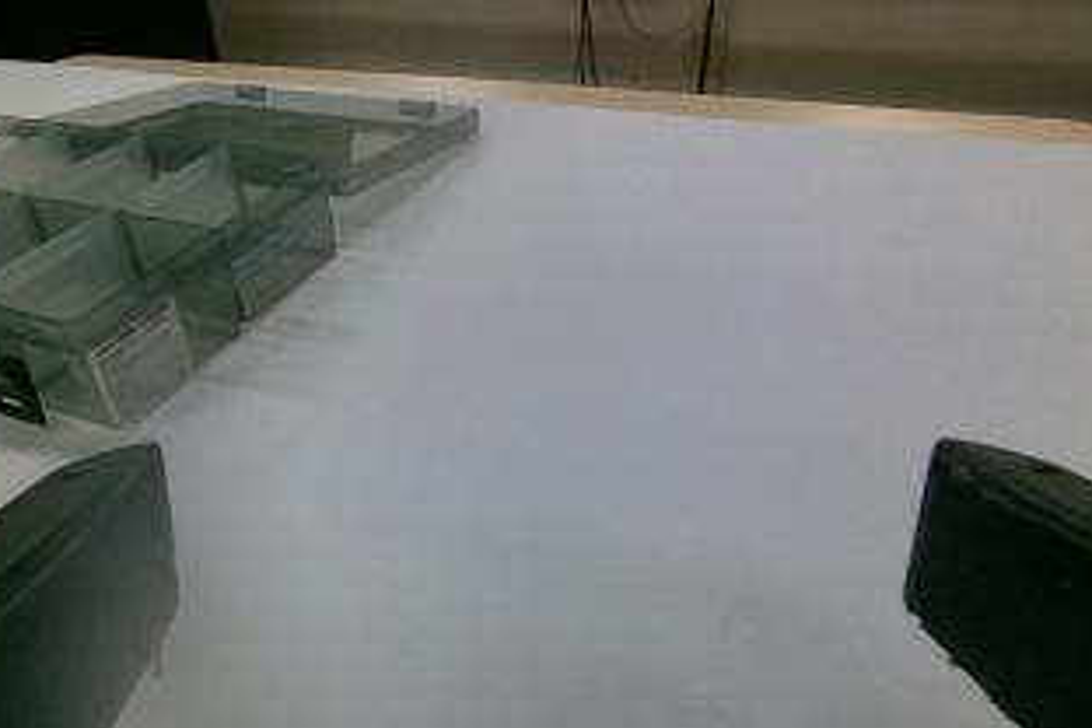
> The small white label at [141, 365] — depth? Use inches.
It's 9 in away.
